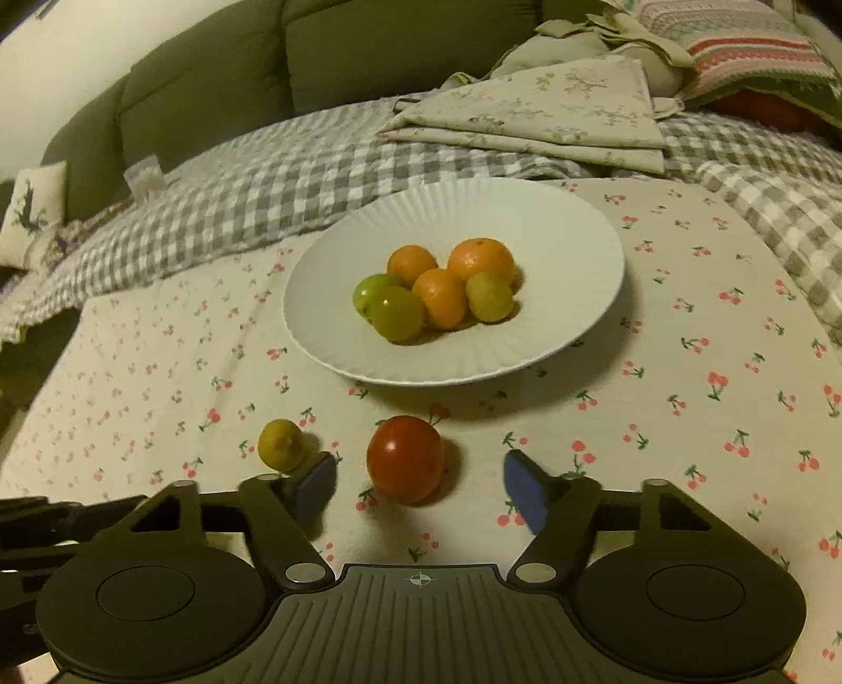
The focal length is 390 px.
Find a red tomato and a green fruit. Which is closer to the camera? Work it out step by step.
Red tomato: pixel (404, 456), depth ≈ 15.8 cm
Green fruit: pixel (489, 293), depth ≈ 20.8 cm
Compare the depths: 15.8 < 20.8
Answer: red tomato
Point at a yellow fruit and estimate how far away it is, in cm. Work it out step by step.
Location: (440, 288)
Edge pixels: (428, 270), (457, 324)
Apparent span = √((457 - 428)² + (324 - 270)²) = 61 px
Real span ≈ 3.6 cm
Distance from the camera = focal length × real span / apparent span = 390 × 3.6 / 61 = 23.0 cm
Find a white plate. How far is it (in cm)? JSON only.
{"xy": [565, 248], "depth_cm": 23.4}
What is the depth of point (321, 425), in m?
0.212
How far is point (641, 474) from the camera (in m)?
0.150
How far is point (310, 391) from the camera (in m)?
0.231
